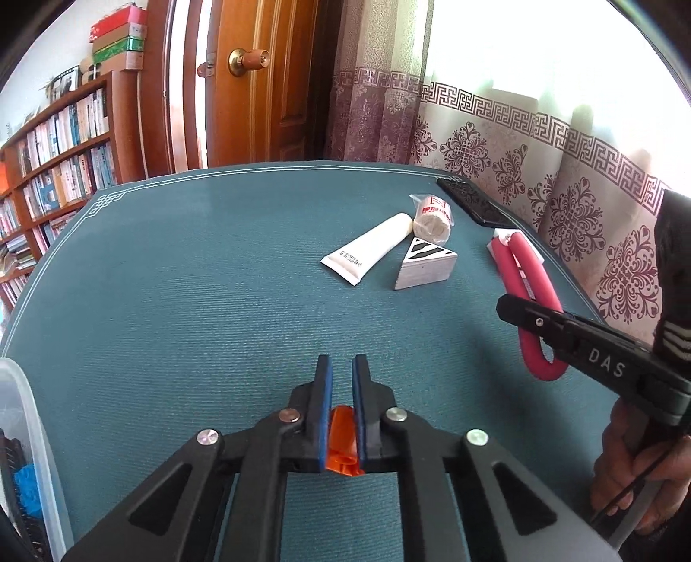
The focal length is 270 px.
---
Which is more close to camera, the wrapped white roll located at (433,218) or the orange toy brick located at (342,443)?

orange toy brick

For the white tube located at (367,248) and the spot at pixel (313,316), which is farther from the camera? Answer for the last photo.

white tube located at (367,248)

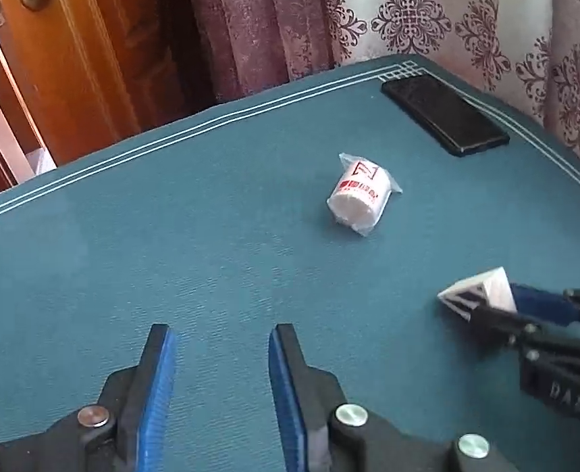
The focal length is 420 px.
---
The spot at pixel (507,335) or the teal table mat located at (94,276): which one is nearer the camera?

spot at pixel (507,335)

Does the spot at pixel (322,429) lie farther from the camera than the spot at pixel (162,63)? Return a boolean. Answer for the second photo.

false

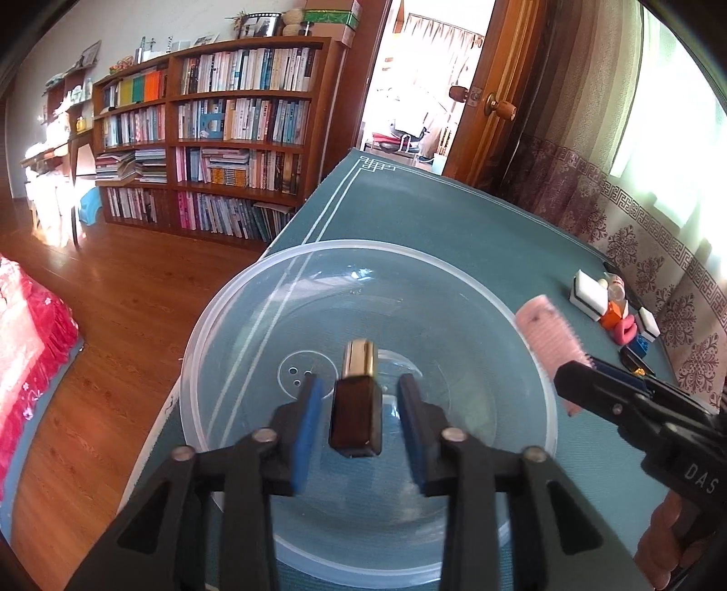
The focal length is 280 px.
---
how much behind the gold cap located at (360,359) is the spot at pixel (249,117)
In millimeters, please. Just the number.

840

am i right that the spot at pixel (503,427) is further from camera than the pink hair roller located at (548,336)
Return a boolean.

true

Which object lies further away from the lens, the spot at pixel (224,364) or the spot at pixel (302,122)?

spot at pixel (302,122)

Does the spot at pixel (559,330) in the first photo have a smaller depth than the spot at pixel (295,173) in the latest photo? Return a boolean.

true

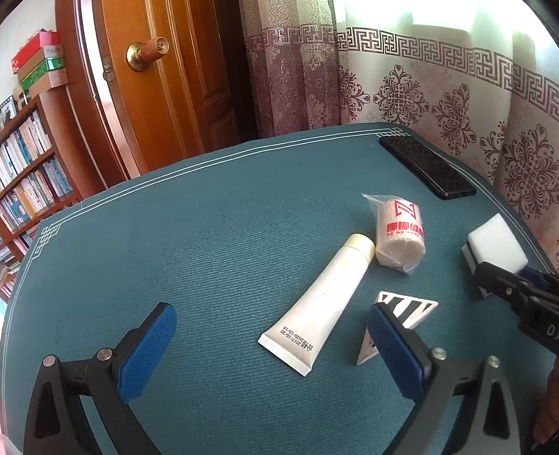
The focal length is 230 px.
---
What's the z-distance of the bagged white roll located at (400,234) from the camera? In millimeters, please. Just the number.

137

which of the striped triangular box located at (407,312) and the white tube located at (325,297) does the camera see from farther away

white tube

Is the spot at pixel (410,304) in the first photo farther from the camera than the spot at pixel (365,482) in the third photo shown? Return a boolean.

true

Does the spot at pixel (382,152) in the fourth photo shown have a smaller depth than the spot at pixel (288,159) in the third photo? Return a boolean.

true

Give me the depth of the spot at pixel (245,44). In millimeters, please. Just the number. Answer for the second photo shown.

631

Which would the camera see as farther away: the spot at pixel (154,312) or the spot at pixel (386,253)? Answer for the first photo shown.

spot at pixel (386,253)

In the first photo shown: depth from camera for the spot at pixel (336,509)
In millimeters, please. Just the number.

99

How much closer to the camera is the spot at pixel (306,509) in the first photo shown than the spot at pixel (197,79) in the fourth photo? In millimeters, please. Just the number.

432

